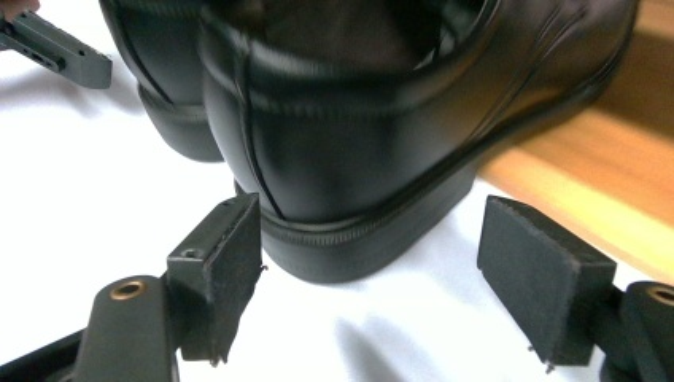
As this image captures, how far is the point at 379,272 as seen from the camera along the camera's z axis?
14.6 cm

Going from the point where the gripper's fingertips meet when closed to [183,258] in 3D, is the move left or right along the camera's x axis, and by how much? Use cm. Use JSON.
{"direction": "left", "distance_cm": 3.7}

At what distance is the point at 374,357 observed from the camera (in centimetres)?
12.7

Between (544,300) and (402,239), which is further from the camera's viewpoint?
(402,239)

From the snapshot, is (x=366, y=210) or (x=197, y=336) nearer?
(x=197, y=336)

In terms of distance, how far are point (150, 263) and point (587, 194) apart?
20.0cm

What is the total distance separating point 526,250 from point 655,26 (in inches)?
9.55

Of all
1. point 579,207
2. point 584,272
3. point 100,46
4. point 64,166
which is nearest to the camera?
point 584,272

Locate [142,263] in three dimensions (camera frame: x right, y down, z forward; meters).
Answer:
(-0.091, 0.034, 0.162)

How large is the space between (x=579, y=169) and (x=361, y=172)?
0.382 feet

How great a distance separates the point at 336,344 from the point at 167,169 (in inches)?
5.35

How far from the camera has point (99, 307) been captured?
2.20 inches

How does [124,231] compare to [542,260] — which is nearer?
[542,260]

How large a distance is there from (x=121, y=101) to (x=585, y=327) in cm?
28.0

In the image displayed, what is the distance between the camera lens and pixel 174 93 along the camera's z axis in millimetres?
170

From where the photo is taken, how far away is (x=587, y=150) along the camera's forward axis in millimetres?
167

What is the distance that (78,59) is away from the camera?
17.1 centimetres

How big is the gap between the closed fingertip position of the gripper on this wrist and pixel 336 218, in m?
0.01

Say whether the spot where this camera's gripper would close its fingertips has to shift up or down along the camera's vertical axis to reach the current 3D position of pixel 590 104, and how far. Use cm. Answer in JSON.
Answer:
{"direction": "up", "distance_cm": 5.3}

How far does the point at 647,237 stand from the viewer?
0.14 m

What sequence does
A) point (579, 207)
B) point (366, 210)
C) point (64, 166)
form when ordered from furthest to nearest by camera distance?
point (64, 166), point (579, 207), point (366, 210)

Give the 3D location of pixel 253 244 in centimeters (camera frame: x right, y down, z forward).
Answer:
(-2.1, 1.3, 8.6)

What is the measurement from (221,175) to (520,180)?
15.0 cm

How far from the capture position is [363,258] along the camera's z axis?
0.441ft

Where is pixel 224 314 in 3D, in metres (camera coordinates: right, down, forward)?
(-0.023, 0.025, 0.070)

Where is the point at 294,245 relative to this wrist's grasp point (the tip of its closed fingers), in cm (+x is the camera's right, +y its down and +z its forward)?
(-2.3, 1.3, 0.9)

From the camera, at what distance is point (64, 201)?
0.19 metres
